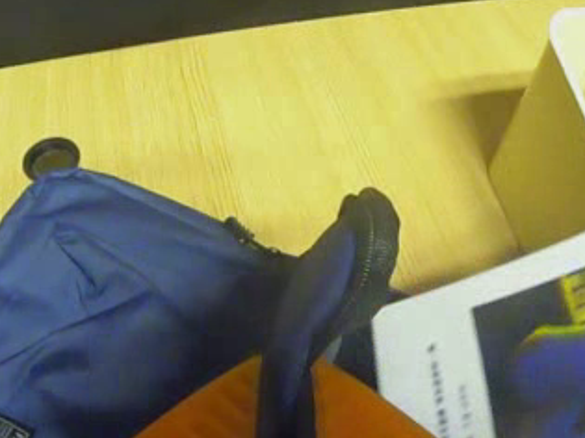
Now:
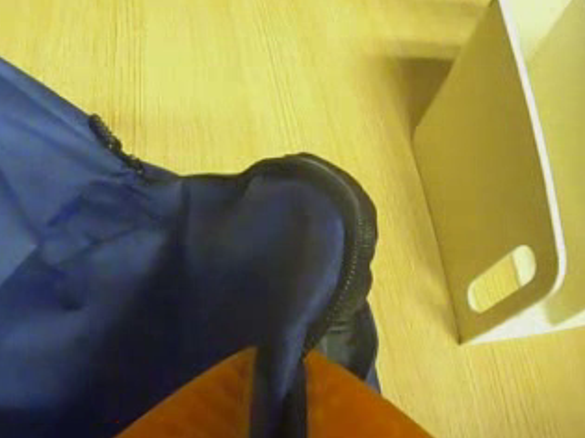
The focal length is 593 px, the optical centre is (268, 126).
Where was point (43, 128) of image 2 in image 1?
[184, 239]
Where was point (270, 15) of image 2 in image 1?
[336, 74]
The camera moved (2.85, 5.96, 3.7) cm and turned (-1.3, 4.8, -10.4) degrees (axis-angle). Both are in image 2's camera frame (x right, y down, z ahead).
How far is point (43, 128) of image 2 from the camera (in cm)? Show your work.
Same point in image 1: (184, 239)
Lens distortion: too large to triangulate
Depth by eye ~ 33.4 cm
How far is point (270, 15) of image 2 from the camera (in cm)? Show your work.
Same point in image 1: (336, 74)
Lens distortion: too large to triangulate
Depth by eye ~ 58.5 cm
